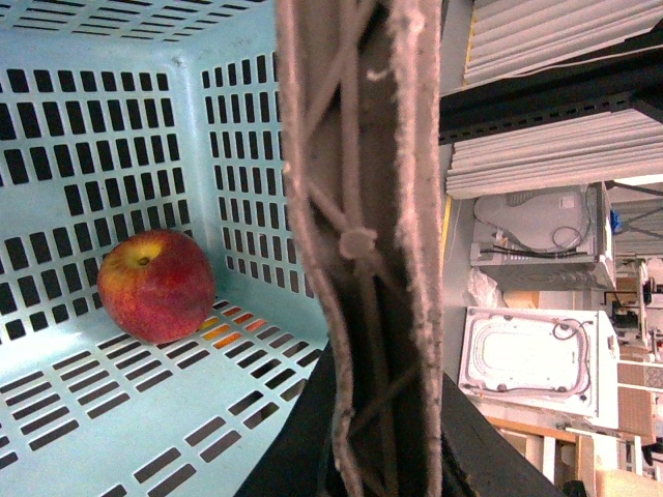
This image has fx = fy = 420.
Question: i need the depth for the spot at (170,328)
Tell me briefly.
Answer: The camera is 280 mm from the spot at (170,328).

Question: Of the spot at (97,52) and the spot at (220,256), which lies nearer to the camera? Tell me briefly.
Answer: It's the spot at (97,52).

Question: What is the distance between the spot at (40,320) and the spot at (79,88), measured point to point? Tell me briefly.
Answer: 159 mm or so.

